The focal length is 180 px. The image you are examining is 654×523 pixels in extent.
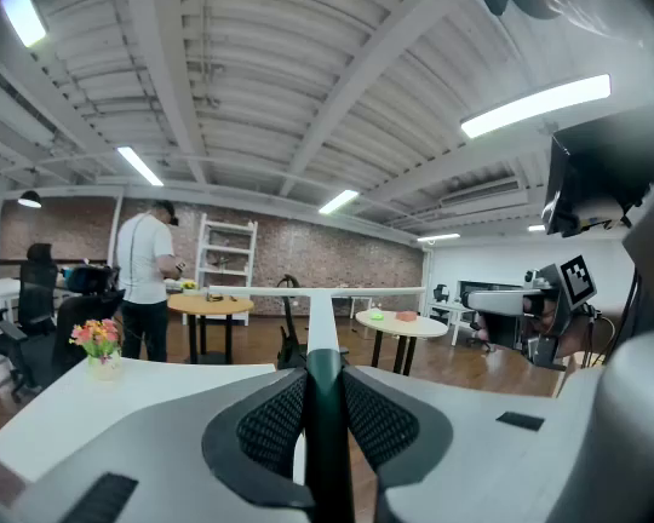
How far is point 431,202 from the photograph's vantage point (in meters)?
3.977

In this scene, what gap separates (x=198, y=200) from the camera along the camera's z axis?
3.307m

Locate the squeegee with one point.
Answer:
(322,325)

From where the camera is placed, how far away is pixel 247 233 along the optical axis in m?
3.622

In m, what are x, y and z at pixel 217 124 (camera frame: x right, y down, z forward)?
(-1.416, -1.830, 1.889)

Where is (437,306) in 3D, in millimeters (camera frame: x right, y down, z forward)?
(2485, 988, 3653)

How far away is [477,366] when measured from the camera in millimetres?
2155

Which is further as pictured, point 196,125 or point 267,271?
point 267,271

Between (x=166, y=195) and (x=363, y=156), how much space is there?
3890 mm

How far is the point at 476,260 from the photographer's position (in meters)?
4.945

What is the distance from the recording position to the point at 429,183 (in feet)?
8.192

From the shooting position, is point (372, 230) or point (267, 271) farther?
point (372, 230)

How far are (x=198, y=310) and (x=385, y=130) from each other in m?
2.850

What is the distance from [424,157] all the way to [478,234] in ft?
13.205

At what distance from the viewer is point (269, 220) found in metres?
4.036

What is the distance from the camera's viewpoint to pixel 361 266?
517.0cm

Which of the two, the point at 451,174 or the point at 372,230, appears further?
the point at 372,230

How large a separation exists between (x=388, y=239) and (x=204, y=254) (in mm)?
5084
